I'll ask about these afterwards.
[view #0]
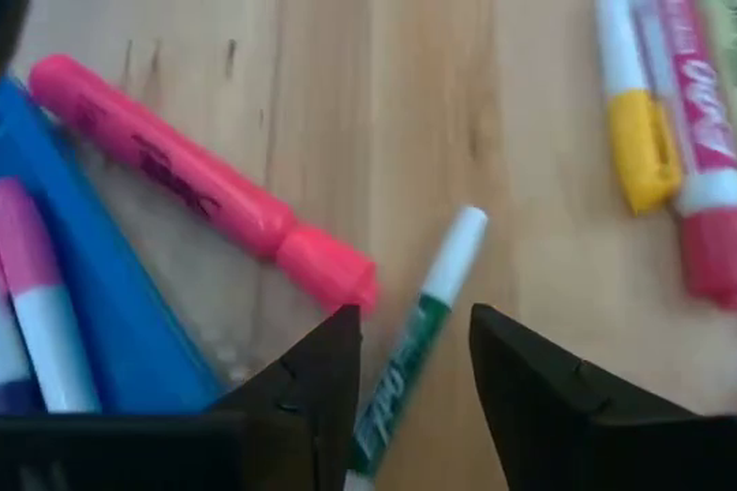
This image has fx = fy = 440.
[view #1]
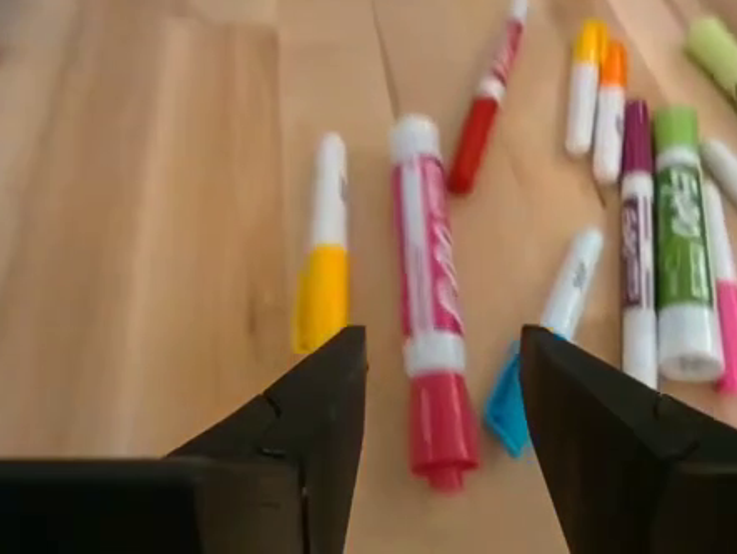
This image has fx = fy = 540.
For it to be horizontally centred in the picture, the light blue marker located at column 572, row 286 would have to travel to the left.
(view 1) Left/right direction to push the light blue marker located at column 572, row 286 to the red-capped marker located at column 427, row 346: left.
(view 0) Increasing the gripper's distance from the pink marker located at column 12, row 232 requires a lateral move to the right.
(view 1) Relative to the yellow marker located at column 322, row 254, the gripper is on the right.
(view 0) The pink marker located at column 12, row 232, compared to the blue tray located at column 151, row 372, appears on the left side in the image.
